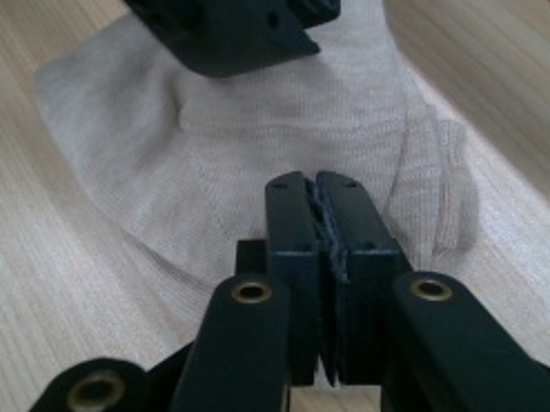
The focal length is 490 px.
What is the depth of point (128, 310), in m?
0.120
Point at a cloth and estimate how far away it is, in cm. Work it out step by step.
Pixel: (177, 139)
Endpoints: (104, 211), (416, 93)
Apparent size = sqrt((416 - 104)^2 + (211 - 93)^2) = 334 px
Actual size: about 7.8 cm
Distance = focal length * actual size / apparent size = 490 * 7.8 / 334 = 11.4 cm
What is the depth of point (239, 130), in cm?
10.7
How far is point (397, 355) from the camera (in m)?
0.062
